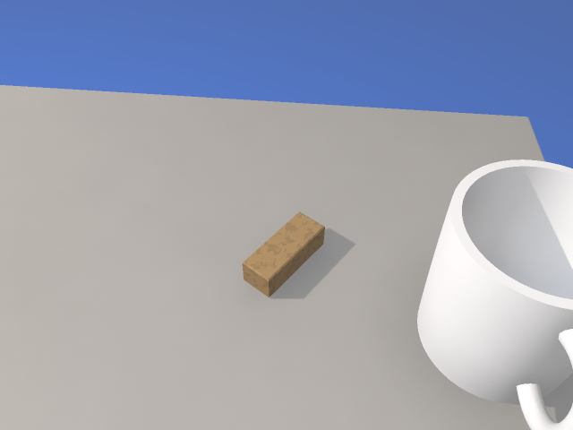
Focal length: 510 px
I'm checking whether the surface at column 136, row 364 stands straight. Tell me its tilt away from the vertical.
approx. 90 degrees

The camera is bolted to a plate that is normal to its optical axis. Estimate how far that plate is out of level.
approx. 43 degrees

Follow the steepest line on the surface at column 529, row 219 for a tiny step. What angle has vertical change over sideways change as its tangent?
approx. 89 degrees

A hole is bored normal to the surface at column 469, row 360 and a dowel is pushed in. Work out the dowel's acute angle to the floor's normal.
approx. 88 degrees

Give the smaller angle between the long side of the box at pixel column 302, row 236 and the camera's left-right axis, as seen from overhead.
approx. 51 degrees

